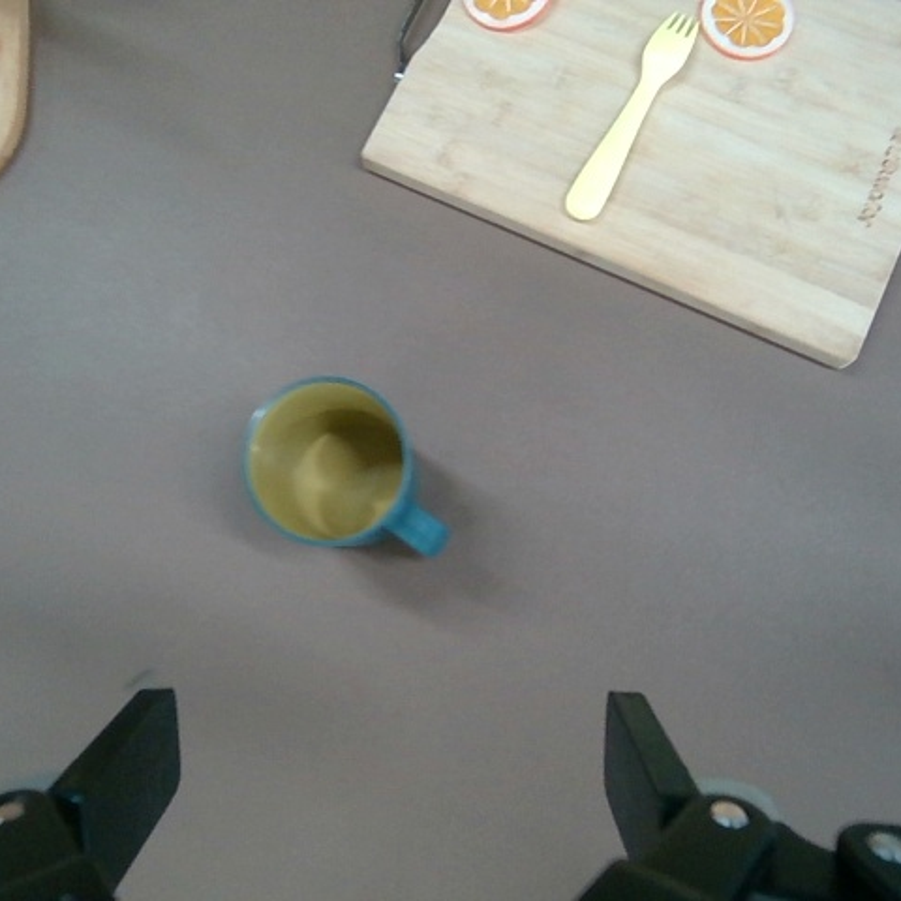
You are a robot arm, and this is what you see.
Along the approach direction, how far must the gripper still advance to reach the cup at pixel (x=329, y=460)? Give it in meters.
0.283 m

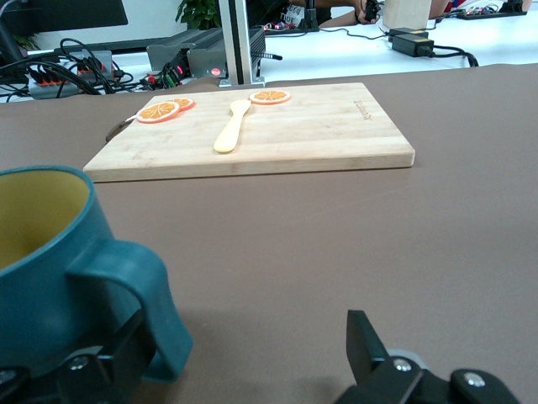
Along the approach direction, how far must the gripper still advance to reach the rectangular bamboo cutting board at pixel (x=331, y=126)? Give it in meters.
0.217 m

